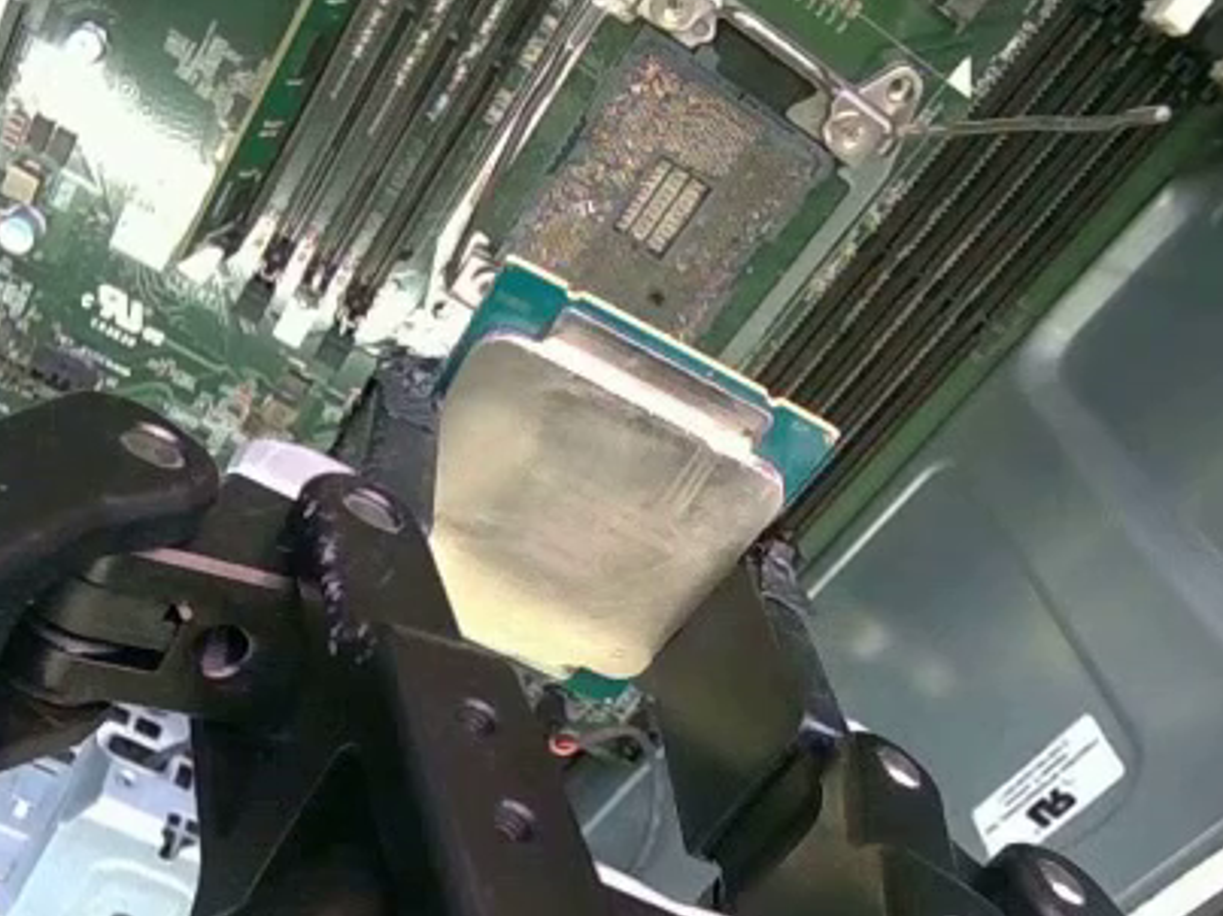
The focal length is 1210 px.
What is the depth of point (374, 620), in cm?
9.4
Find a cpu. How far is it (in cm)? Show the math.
Location: (590, 523)
Opposite edges: (437, 414), (727, 572)
Apparent span = √((727 - 437)² + (572 - 414)²) = 330 px
Physical span ≈ 4.1 cm
Distance = focal length · physical span / apparent span = 1210 · 4.1 / 330 = 15.0 cm
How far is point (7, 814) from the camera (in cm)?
30.9
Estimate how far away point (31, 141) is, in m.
0.260
